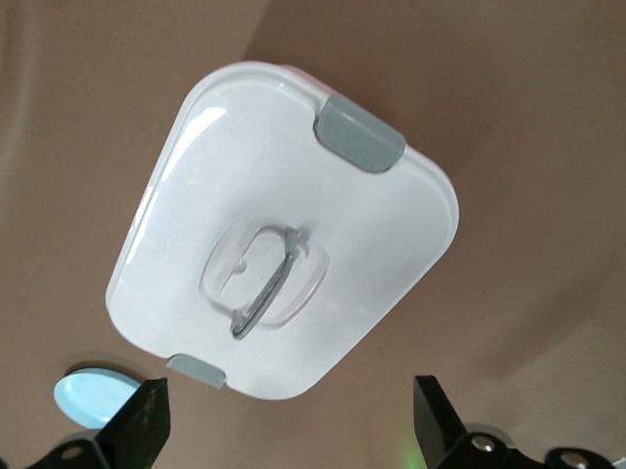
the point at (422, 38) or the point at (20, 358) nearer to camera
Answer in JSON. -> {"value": "point at (422, 38)"}
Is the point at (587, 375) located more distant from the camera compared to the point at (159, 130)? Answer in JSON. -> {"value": true}
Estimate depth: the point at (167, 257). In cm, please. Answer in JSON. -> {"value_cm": 37.6}
